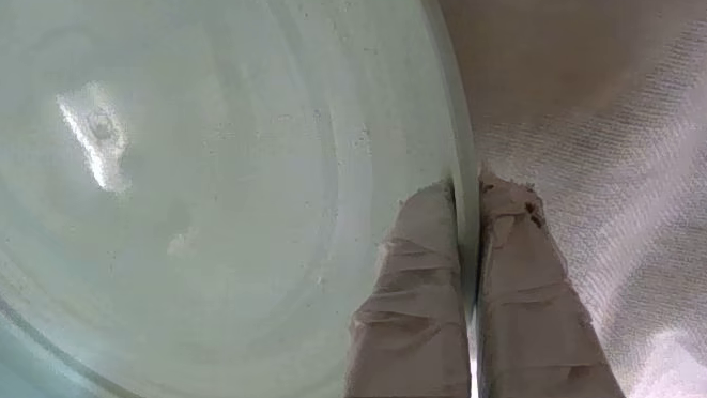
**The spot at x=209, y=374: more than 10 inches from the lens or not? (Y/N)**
N

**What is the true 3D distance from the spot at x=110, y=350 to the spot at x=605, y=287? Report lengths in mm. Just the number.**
146

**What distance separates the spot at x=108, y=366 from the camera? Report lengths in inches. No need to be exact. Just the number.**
8

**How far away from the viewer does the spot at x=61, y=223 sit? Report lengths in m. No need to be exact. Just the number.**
0.20

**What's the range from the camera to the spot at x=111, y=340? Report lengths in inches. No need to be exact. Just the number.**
8

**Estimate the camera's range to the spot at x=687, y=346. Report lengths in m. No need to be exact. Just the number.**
0.14

